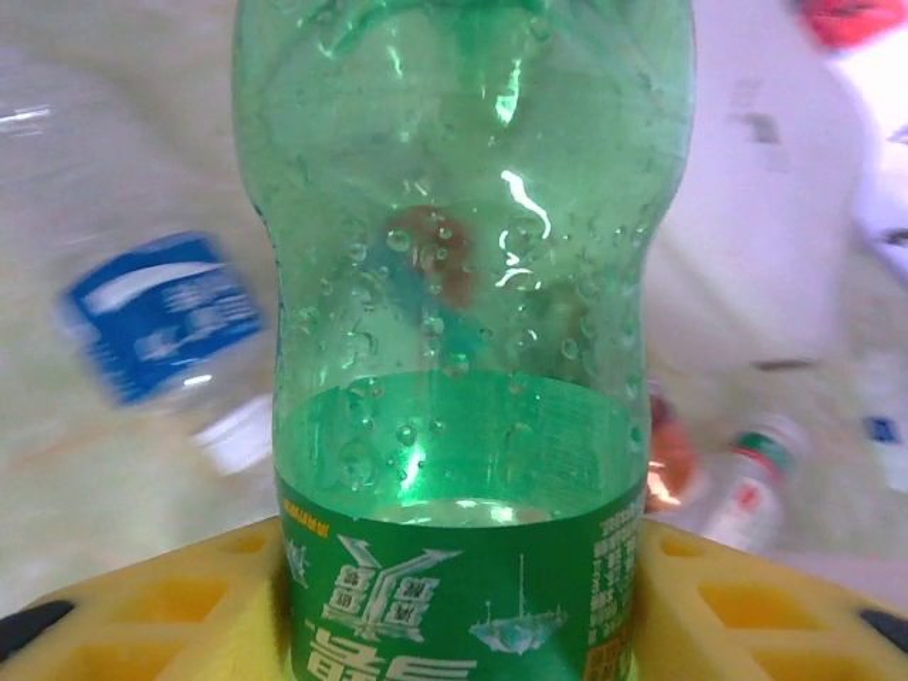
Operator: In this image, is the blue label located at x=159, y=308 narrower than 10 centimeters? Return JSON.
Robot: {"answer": true}
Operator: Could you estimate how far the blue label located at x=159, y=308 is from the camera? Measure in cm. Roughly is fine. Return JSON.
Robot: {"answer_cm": 19}
